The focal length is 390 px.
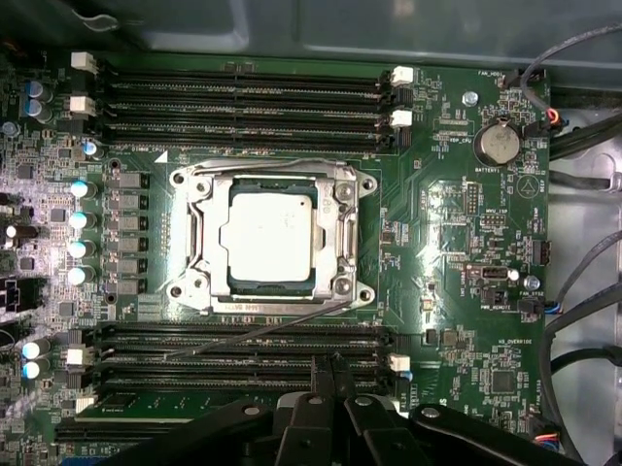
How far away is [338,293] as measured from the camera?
0.189m

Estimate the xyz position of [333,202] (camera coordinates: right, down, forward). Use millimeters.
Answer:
(12, -18, 187)

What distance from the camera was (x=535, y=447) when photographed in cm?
8.7

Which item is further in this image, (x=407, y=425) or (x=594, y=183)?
(x=594, y=183)

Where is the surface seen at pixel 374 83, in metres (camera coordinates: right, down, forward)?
(0.033, -0.078, 0.191)

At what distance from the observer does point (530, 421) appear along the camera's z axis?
7.85 inches

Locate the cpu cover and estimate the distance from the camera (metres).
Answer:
(198, 233), 0.186 metres

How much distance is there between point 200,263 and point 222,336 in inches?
1.47

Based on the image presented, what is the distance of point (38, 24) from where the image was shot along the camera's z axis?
0.562ft

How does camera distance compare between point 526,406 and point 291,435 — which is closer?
point 291,435

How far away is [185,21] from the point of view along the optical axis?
0.173 metres

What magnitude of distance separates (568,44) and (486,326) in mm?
135

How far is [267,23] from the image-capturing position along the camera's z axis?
0.546 ft

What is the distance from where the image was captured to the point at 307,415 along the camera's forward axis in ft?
0.336

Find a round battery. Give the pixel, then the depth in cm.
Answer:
(499, 143), 19.2 cm

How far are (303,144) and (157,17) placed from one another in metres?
0.085

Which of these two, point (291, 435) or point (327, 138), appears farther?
point (327, 138)

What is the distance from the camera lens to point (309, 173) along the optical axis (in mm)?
191

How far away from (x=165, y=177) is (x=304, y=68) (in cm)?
8.8
